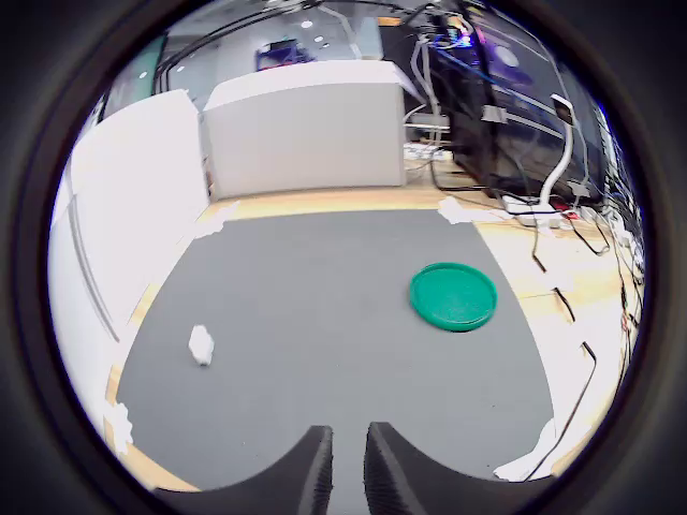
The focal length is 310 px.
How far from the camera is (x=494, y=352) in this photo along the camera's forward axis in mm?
204

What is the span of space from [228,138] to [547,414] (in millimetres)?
588

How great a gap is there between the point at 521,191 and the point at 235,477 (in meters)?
0.560

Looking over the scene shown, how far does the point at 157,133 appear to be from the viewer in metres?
0.298

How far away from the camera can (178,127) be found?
35.9 cm

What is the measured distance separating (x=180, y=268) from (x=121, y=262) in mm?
102

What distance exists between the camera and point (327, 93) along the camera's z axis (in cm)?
40.0

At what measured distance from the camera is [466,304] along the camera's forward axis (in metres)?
0.249

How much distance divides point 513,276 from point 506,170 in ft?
0.782

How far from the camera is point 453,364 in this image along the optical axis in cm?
20.2

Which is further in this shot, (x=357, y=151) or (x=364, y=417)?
(x=357, y=151)

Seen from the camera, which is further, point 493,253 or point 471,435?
point 493,253

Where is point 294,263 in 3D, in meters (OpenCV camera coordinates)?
(-0.055, -0.003, 0.325)

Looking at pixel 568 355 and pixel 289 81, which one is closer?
pixel 568 355

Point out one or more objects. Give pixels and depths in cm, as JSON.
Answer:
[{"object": "white terminal", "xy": [201, 343], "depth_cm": 20.9}, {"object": "green lid", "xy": [453, 297], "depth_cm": 25.8}]

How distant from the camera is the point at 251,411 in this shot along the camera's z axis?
0.179 metres

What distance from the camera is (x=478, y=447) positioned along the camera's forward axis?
0.448 feet

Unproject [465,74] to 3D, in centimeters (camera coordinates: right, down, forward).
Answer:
(20.7, -33.5, 36.1)
